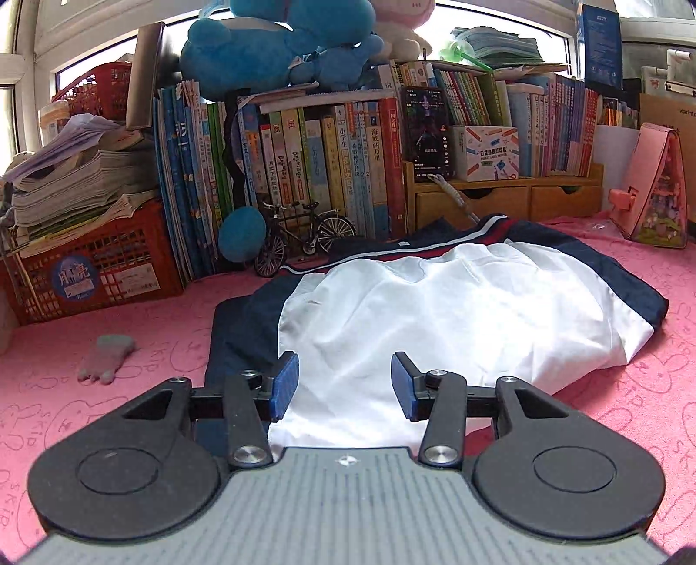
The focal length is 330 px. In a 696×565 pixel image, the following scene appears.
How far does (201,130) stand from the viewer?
0.366 metres

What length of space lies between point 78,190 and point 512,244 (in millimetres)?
552

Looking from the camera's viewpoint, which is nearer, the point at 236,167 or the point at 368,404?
the point at 368,404

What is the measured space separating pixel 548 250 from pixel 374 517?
1.217ft

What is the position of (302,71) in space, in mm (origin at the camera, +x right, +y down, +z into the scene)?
(-64, -305, 397)

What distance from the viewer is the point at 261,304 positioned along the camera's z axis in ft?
1.016

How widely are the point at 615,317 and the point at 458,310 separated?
18.2 centimetres

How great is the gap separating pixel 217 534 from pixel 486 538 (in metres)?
0.043

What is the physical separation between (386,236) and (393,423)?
0.378 m

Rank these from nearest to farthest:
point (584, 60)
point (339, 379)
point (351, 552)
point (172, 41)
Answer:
point (351, 552) < point (339, 379) < point (172, 41) < point (584, 60)

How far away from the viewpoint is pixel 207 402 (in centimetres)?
8.8

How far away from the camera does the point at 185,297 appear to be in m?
0.406

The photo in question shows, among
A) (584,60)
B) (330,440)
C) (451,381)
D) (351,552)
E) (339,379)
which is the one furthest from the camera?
(584,60)

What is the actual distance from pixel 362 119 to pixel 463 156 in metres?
0.173

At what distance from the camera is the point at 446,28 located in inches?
19.53

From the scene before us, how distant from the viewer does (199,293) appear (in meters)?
0.410

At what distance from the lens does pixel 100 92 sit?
292mm

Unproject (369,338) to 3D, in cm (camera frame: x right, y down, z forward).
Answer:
(1.5, 4.0, 22.3)

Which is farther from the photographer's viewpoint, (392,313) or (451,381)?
(392,313)

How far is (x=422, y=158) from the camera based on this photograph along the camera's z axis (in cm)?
48.4

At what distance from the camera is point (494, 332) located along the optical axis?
0.206 metres

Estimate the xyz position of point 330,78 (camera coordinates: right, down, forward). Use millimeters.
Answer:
(-25, -298, 410)

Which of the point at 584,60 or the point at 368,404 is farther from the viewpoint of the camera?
the point at 584,60
